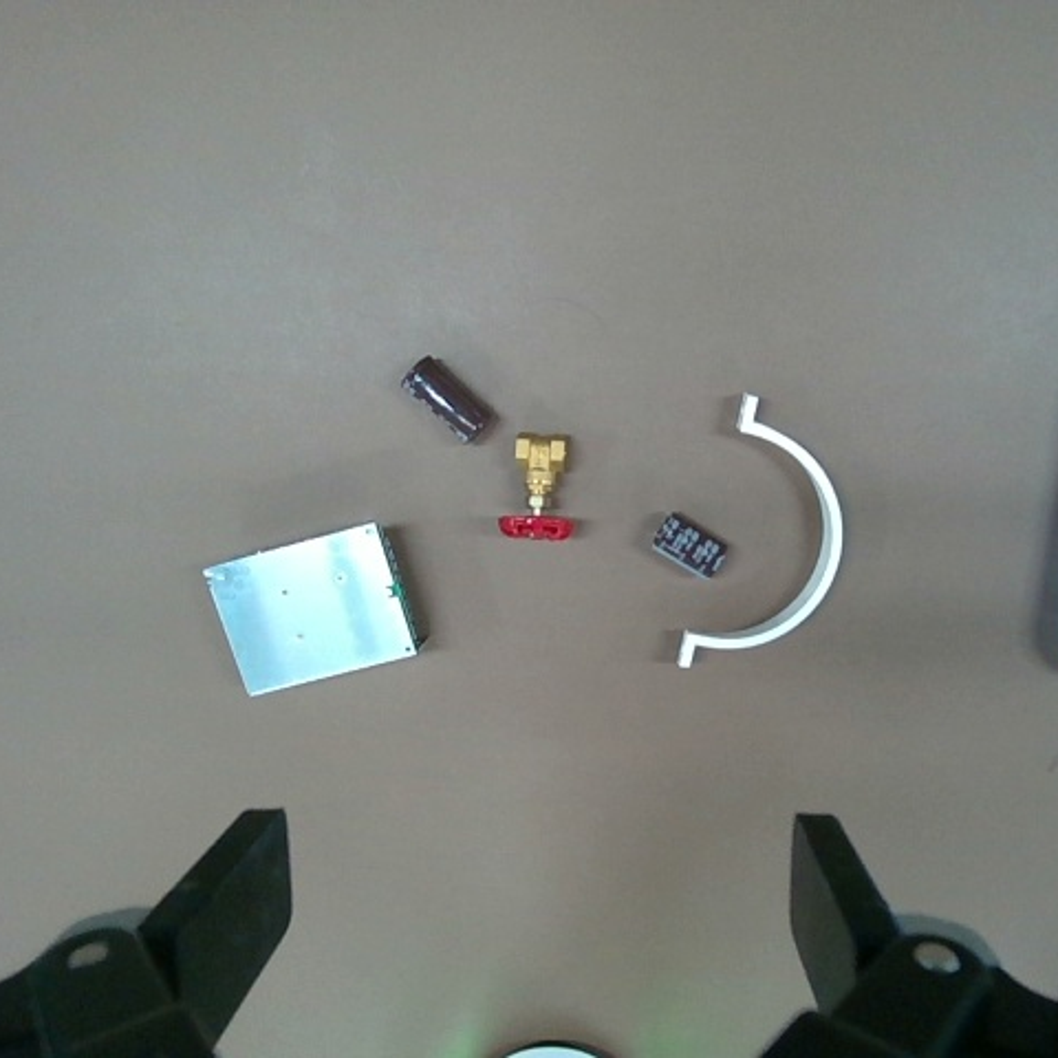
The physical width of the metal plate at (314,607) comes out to thirteen centimetres.
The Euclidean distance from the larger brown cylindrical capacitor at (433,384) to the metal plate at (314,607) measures eighteen centimetres.
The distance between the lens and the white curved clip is sixty-one centimetres.
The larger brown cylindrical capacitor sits fifty-eight centimetres from the camera.
